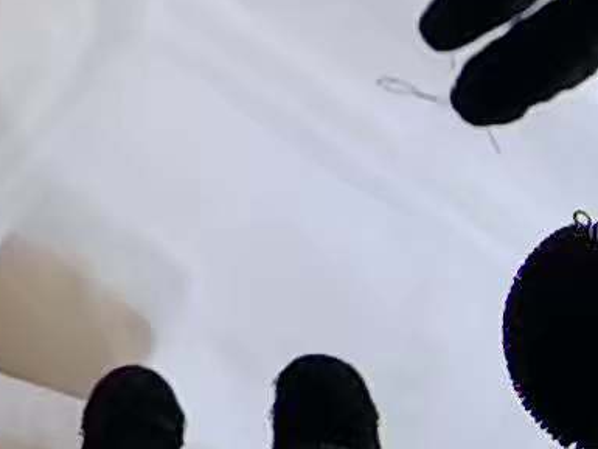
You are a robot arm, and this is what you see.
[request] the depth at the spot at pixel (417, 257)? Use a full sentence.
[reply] Looking through the camera, the spot at pixel (417, 257) is about 72.4cm away.
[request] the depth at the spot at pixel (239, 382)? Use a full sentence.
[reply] Looking through the camera, the spot at pixel (239, 382) is about 61.4cm away.
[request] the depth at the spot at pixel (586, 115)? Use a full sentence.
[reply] Looking through the camera, the spot at pixel (586, 115) is about 87.3cm away.
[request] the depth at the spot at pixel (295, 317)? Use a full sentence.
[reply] Looking through the camera, the spot at pixel (295, 317) is about 65.4cm away.
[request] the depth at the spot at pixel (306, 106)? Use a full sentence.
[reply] Looking through the camera, the spot at pixel (306, 106) is about 72.6cm away.
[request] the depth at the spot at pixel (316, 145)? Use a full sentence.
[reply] Looking through the camera, the spot at pixel (316, 145) is about 71.7cm away.
